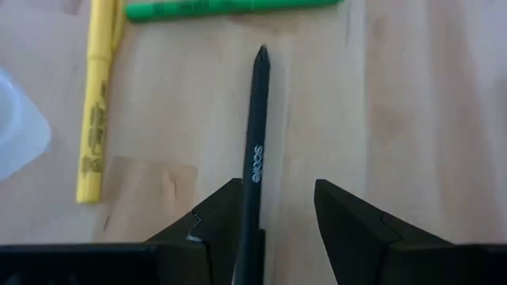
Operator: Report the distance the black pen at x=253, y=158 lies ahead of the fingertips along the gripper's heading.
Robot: around 0.024 m
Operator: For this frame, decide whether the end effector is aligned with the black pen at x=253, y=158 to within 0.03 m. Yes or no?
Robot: yes
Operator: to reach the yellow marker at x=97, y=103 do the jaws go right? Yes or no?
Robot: no
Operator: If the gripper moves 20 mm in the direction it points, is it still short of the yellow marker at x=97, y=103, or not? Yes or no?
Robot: yes
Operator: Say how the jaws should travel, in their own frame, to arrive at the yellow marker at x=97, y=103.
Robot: left by 0.091 m, then up by 0.031 m, then forward by 0.032 m
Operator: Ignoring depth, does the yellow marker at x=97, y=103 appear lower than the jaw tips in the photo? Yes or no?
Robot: no
